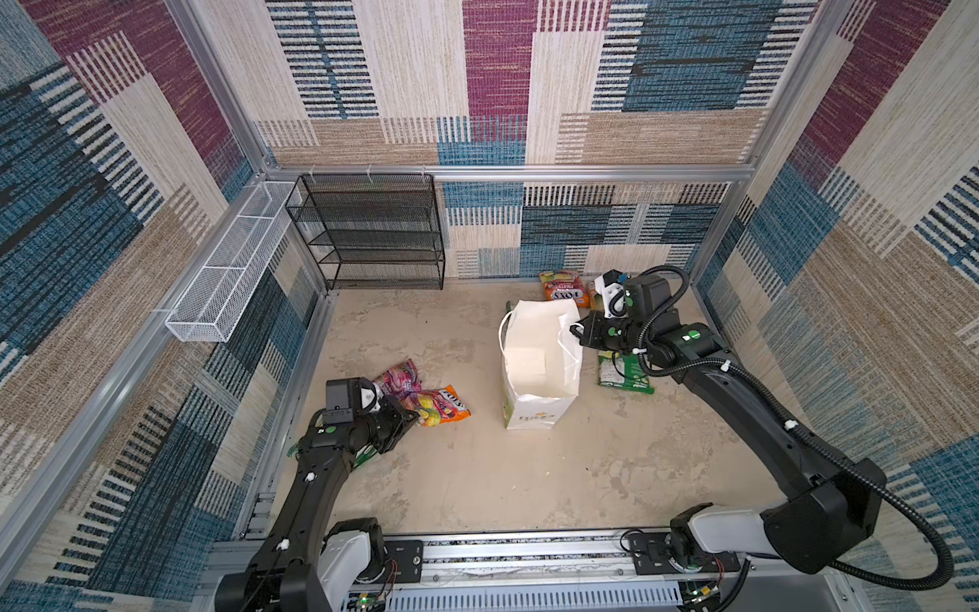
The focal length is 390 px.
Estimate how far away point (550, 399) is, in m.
0.689
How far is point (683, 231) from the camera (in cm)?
116.7
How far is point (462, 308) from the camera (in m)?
1.172
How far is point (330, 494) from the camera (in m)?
0.521
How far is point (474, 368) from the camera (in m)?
1.034
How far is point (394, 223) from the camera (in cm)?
111.8
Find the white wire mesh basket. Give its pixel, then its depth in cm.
(199, 313), 70.2 cm
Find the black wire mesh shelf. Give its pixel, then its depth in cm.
(366, 233), 113.5 cm
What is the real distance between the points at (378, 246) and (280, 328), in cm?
36.0
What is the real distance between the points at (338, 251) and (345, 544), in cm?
80.9
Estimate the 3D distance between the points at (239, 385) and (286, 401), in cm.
17.8
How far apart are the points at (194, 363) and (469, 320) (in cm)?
64.5
